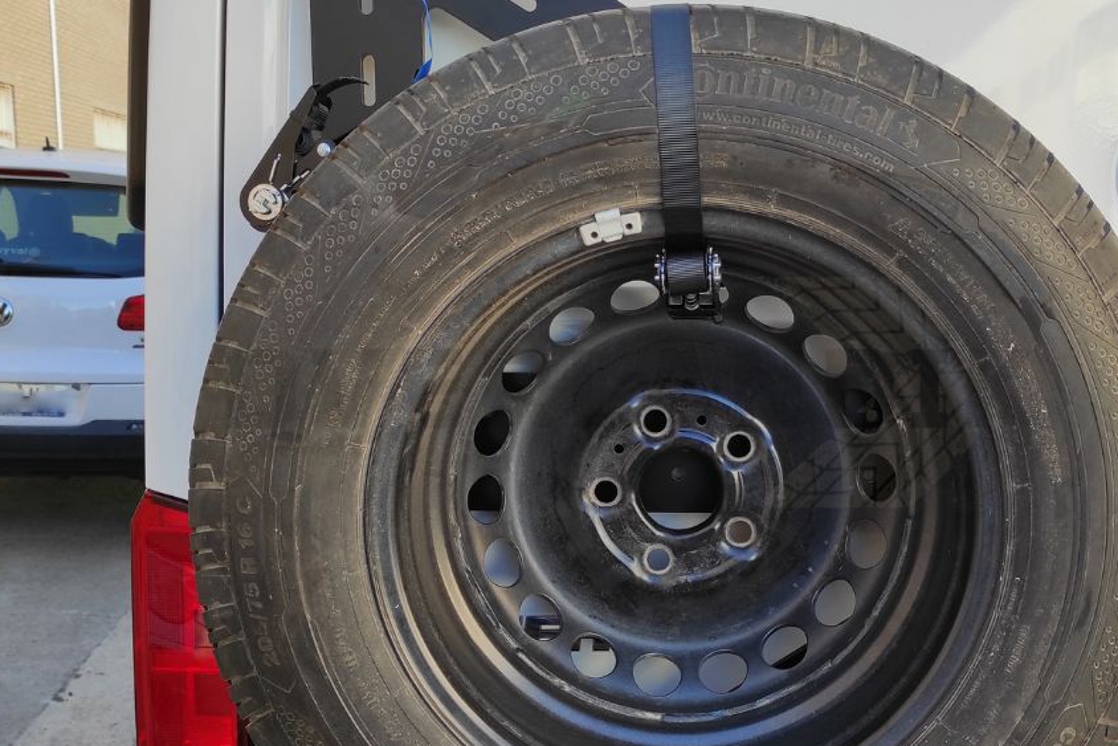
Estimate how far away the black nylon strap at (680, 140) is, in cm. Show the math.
Opposite edges: (659, 6), (692, 312)
True span ≈ 30.7 cm
Span in pixels = sqrt((692 - 659)^2 + (312 - 6)^2) = 308 px
Focal length ≈ 1080 px
Distance from the camera = focal length * true span / span in pixels = 1080 * 30.7 / 308 = 107.6 cm
